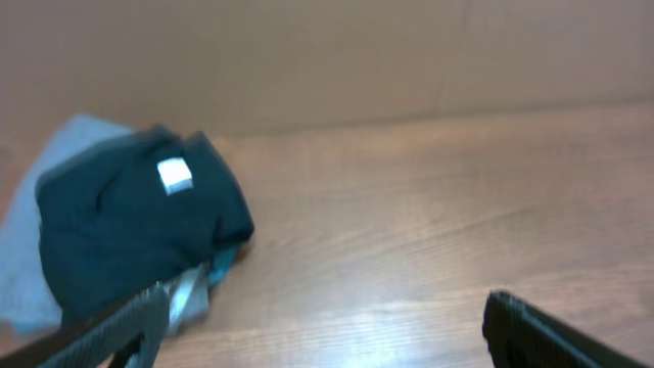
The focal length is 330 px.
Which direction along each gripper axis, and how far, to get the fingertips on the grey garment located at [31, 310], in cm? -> left by 30.4 centimetres, down by 19.2 centimetres, forward by 17.4 centimetres
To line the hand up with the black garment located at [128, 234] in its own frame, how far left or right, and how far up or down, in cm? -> left by 21.7 centimetres, down by 13.4 centimetres
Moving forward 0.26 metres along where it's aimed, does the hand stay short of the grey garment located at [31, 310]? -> no
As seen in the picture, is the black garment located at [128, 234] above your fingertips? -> yes
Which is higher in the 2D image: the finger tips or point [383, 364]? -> the finger tips
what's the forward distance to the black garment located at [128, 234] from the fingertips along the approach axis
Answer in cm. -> about 22.6 centimetres
